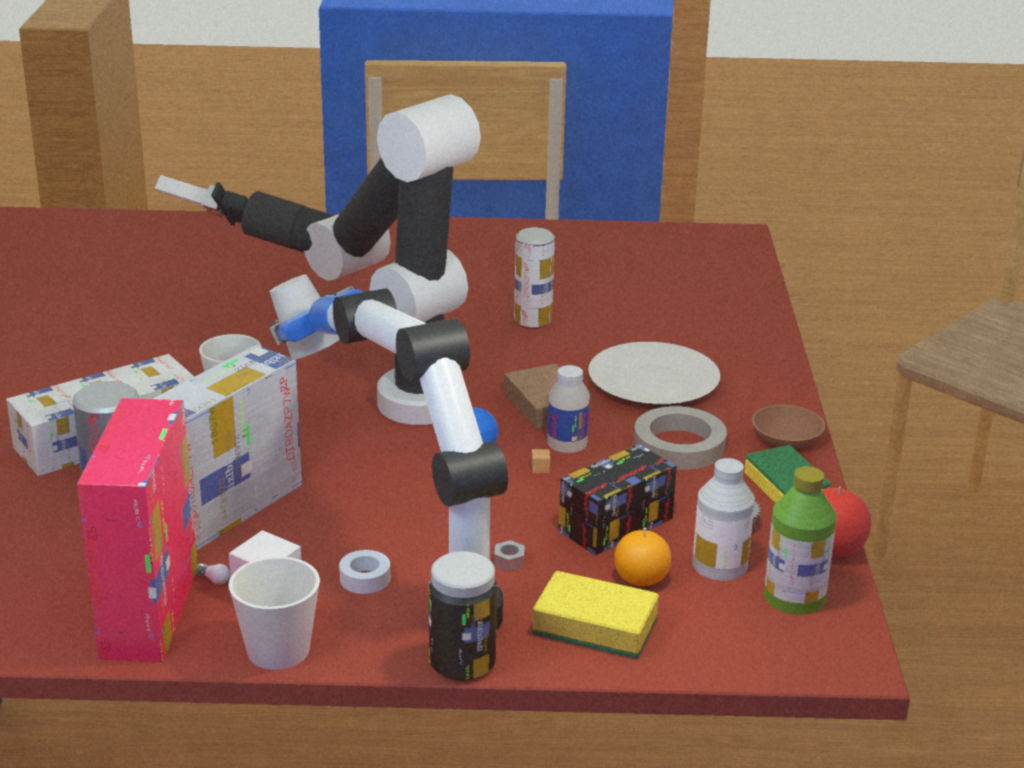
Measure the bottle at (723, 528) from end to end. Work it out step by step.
Physical size: about 13.5 cm
Edges: (718, 579), (730, 459)
Apparent size = sqrt((730 - 718)^2 + (579 - 459)^2) = 121 px
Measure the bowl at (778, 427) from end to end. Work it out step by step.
Physical size: about 8.6 cm
Edges: (754, 427), (824, 427)
Apparent size = 824 - 754 = 70 px
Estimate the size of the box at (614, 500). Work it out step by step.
Physical size: about 14.3 cm
Edges: (559, 525), (675, 474)
Apparent size = sqrt((675 - 559)^2 + (525 - 474)^2) = 127 px
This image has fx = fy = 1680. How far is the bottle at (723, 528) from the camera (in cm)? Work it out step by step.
Distance from the camera = focal length * physical size / apparent size = 1680 * 13.5 / 121 = 187.4 cm
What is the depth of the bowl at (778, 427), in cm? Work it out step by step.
Distance from the camera = focal length * physical size / apparent size = 1680 * 8.6 / 70 = 206.4 cm
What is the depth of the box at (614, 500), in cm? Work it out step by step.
Distance from the camera = focal length * physical size / apparent size = 1680 * 14.3 / 127 = 189.2 cm
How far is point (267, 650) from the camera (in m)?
1.66
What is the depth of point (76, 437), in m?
2.00
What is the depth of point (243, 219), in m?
2.33
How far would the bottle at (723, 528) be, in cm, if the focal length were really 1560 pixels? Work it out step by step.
Distance from the camera = focal length * physical size / apparent size = 1560 * 13.5 / 121 = 174.0 cm
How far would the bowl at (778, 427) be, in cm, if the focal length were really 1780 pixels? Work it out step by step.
Distance from the camera = focal length * physical size / apparent size = 1780 * 8.6 / 70 = 218.7 cm
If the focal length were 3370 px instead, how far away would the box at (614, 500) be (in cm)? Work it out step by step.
Distance from the camera = focal length * physical size / apparent size = 3370 * 14.3 / 127 = 379.5 cm
